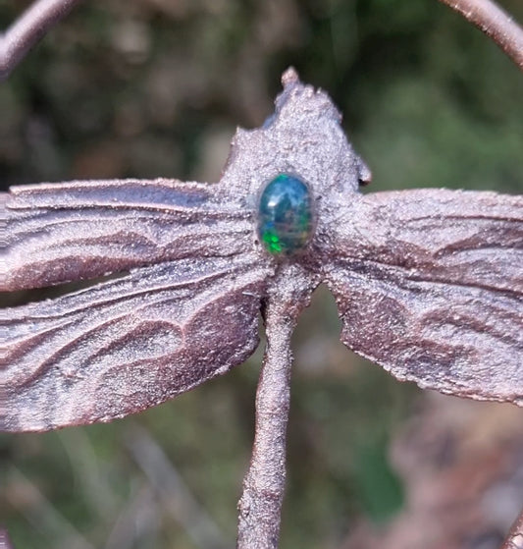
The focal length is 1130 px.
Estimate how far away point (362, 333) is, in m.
0.101
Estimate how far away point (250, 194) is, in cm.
10.0
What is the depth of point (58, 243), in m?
0.099
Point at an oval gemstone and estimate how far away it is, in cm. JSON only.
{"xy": [285, 215], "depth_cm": 9.6}
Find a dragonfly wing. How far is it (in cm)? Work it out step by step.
Position in the image: (435, 288)
Edges: (368, 195), (517, 404)
Apparent span = √((517 - 368)² + (404 - 195)²) = 257 px
True span ≈ 2.3 cm
Depth = focal length × true span / apparent span = 1130 × 2.3 / 257 = 10.1 cm
